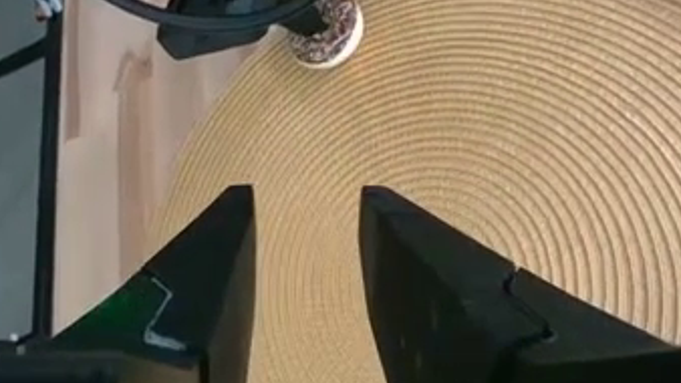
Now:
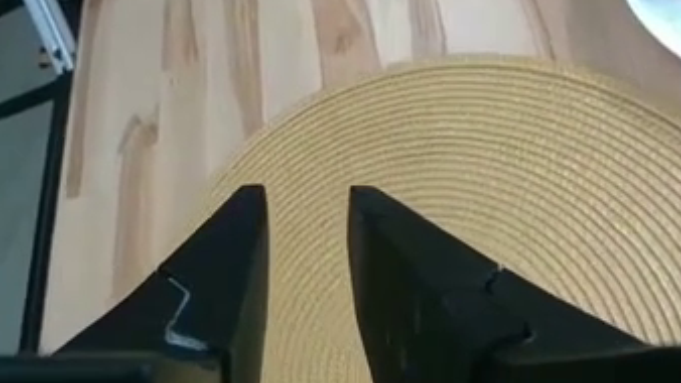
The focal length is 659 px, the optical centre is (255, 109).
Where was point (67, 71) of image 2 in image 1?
[56, 13]
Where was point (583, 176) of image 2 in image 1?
[589, 69]
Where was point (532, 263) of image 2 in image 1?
[541, 161]
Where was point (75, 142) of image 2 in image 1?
[71, 82]
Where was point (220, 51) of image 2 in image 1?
out of view
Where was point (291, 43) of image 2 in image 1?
out of view
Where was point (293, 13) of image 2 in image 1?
out of view
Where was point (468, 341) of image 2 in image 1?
on the gripper
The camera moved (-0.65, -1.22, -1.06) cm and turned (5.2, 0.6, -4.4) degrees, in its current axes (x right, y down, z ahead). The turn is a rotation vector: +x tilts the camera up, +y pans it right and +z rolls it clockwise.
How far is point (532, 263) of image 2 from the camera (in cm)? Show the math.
In image 1: (541, 161)
Lens distortion: small
Corrected for the turn = (541, 161) rotated by (-5.2, -0.6, 4.4) degrees = (529, 243)
Parallax in y = 243 − 263 = -20 px
Pixels from centre = 243 − 109 = 134 px
Depth = (focal length × move down − pixels from centre × move ahead) / parallax = (659 × (-1.22) − 134 × (-1.06)) / (-20) = (-803.98 − (-142.04)) / (-20) = -661.94 / (-20) = 33.1 cm
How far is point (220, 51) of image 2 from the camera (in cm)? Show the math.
In image 1: out of view, so can't triangulate
Depth ≈ 50.3 cm
